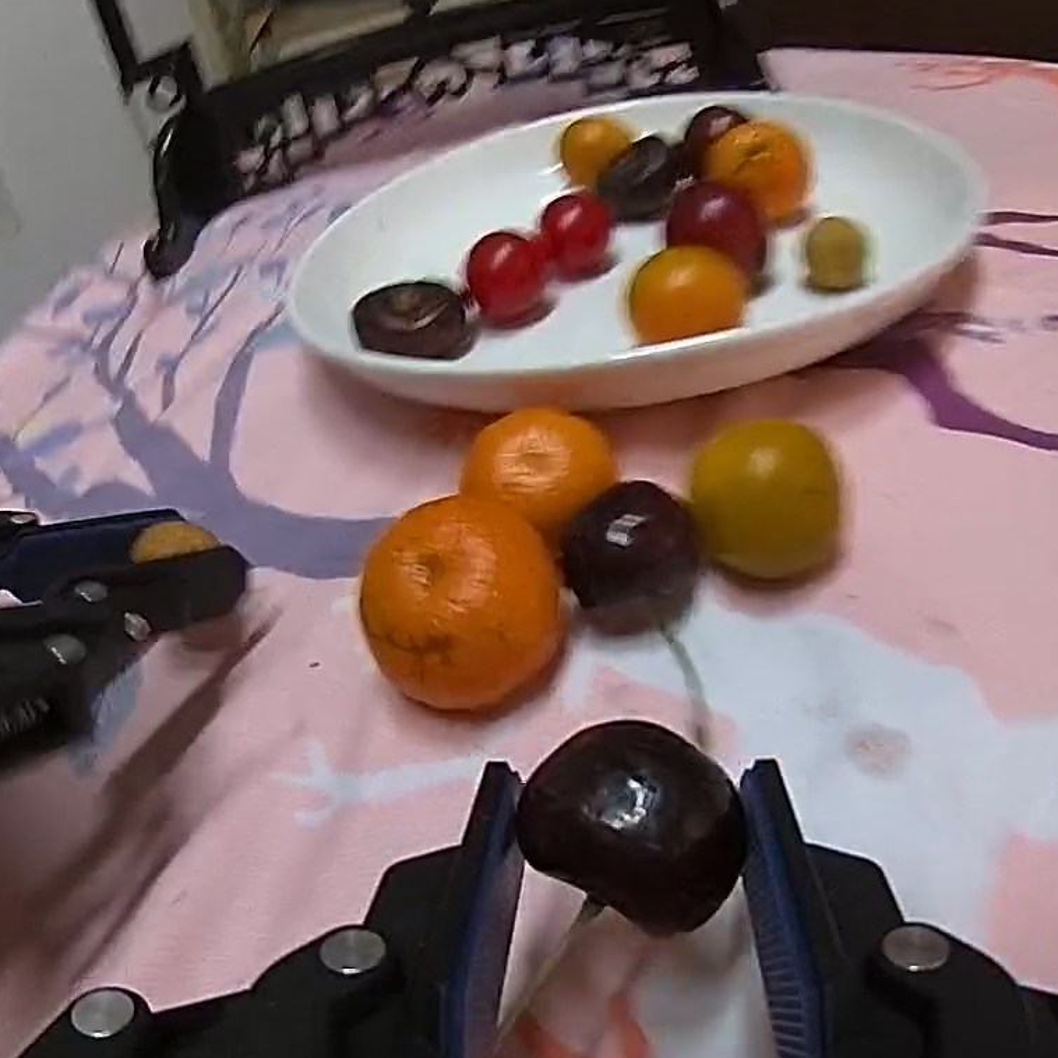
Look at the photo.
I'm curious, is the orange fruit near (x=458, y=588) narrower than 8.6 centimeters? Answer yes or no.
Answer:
Yes
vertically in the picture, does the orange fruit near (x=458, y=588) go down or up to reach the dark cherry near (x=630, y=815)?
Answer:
Down
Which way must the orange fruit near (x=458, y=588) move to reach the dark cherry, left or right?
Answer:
Right
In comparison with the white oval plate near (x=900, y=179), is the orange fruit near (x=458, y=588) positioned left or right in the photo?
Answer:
Left
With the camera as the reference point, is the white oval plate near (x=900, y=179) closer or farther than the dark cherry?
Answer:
Farther
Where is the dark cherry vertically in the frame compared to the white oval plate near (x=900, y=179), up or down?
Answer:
Down
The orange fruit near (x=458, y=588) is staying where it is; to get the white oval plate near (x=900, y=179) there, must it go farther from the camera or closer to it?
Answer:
Closer
